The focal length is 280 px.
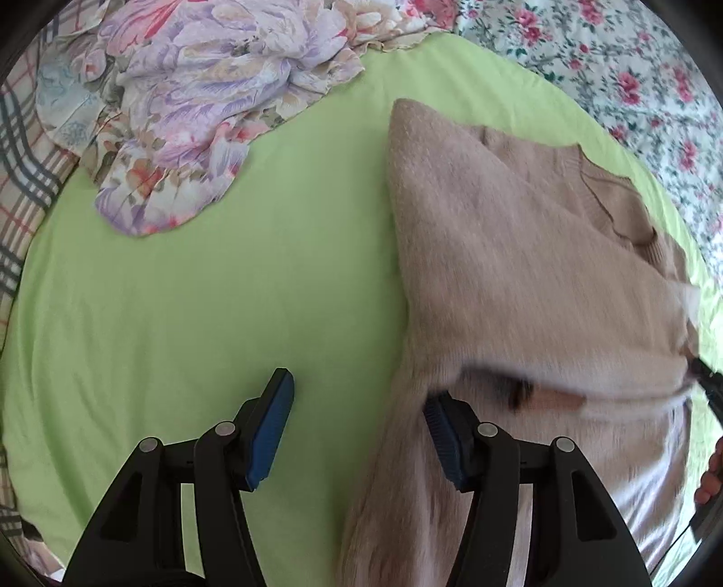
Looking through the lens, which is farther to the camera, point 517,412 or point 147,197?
point 147,197

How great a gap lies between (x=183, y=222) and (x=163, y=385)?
105 millimetres

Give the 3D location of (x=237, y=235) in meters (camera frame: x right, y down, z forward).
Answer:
(-0.074, -0.043, 0.160)

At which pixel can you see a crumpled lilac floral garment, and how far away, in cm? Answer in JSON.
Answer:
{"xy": [204, 100], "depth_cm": 13.7}

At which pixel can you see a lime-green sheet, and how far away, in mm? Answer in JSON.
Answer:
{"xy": [204, 316], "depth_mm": 142}

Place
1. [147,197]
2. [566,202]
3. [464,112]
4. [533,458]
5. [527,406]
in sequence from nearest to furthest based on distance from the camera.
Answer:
[533,458] < [527,406] < [147,197] < [566,202] < [464,112]

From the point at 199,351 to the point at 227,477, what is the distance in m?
0.097

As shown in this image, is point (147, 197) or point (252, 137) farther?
point (252, 137)

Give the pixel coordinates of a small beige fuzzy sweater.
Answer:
(520,280)

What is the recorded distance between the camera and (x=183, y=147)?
14.9cm

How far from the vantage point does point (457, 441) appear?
0.240 feet

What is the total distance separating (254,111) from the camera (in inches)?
6.70

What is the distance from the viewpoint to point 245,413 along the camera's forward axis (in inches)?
3.58

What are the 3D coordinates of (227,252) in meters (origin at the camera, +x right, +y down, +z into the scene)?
(-0.079, -0.031, 0.156)

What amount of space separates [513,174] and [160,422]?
0.280 m

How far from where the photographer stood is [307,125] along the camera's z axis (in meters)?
0.193

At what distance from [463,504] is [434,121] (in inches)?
8.82

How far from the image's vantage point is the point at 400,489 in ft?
0.332

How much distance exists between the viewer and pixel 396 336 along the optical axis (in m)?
0.151

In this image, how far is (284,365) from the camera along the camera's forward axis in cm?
14.0
